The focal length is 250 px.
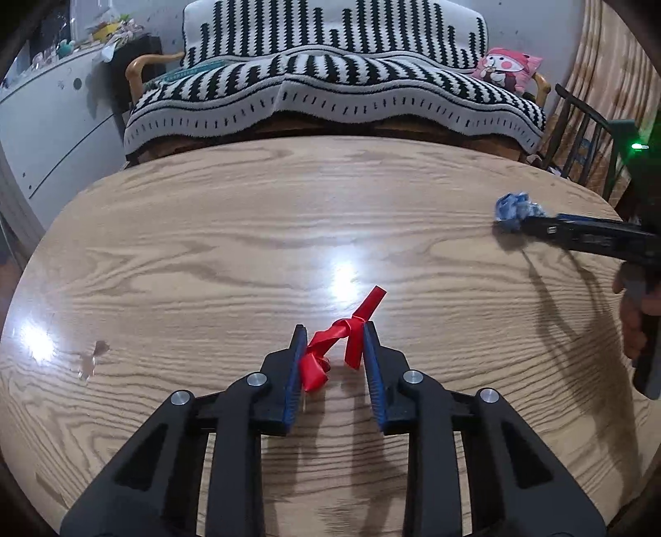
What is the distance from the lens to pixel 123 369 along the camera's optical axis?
119mm

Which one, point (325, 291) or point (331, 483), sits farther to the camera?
point (325, 291)

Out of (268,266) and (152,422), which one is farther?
(268,266)

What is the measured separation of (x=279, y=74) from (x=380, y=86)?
0.983 feet

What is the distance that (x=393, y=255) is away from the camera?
0.597ft

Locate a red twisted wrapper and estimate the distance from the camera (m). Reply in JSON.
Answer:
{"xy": [354, 341], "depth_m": 0.120}

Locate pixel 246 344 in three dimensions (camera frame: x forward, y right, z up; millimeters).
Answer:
(140, -50, -46)

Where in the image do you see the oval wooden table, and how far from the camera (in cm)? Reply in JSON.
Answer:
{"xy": [248, 248], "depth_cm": 18.4}

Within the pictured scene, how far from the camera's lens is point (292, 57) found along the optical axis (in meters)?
0.648

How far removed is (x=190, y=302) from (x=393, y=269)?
0.472ft

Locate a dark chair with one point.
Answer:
(587, 141)

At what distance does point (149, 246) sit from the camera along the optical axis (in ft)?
0.606

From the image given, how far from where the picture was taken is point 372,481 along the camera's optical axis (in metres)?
0.094

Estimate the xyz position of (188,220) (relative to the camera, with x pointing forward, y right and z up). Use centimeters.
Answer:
(20.3, -13.0, 4.3)

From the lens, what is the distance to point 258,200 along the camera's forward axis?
0.218 meters

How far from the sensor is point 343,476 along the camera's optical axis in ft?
0.316

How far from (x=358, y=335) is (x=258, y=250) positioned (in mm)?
103

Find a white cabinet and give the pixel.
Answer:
(50,132)

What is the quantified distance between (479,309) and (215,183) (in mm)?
266

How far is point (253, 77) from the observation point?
1.866ft

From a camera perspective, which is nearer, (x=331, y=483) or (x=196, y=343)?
(x=331, y=483)
